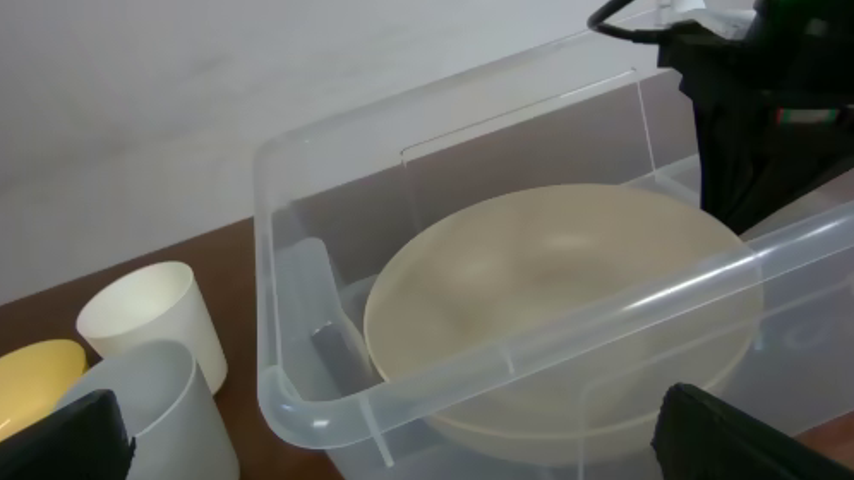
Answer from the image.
Could you work out how far sideways the hand needs to shift to line up with the container seen at (561, 115), in mm?

From here, 123 mm right.

How much does the wrist need to advance for the fingertips to be even with the container seen at (561, 115), in mm?

Estimated 343 mm.

